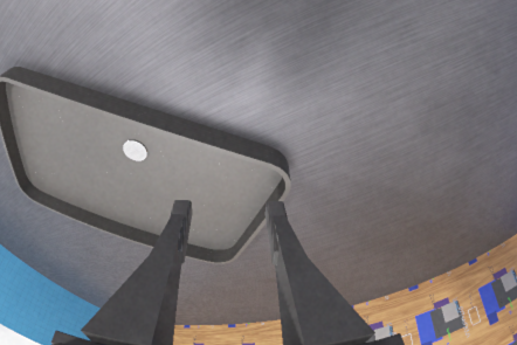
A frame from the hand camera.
The gripper should point straight at the spot at (158, 206). How far must it move in each in-plane direction? Move 7.9 cm left and 9.2 cm down to align with the spot at (158, 206).
what correction lines the end effector up with the spot at (156, 96)? horizontal and vertical 5.6 cm left and 3.8 cm up in the tool frame.
How far is it, along the gripper's heading, from the fingertips to the tray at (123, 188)? It's 10.4 cm.
aim check on the coin, tolerance 3.7 cm No.
How far away is the spot at (211, 99) from the hand's fingertips? 8.7 cm.
left or right for the tray Left, as far as I can tell.
How far ahead of the fingertips, along the gripper's axis, is the coin? Around 8.8 cm to go.
